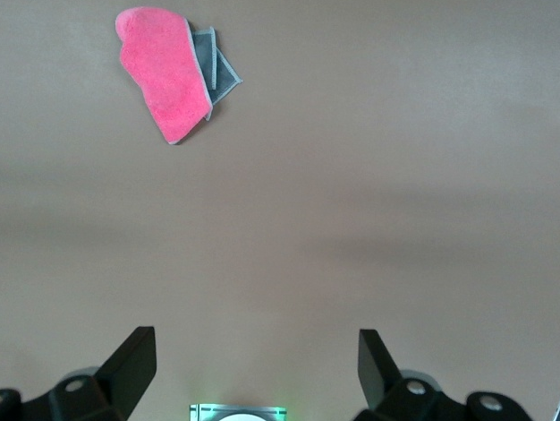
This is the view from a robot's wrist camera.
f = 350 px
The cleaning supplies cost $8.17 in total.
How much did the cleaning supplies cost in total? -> The cleaning supplies cost $8.17 in total.
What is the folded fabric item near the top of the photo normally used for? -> It is normally used for wiping and cleaning surfaces.
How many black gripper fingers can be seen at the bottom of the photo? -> Two.
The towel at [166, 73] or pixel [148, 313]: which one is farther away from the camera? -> pixel [148, 313]
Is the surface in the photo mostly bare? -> Yes, mostly bare.
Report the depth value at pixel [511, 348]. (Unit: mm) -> roughly 673 millimetres
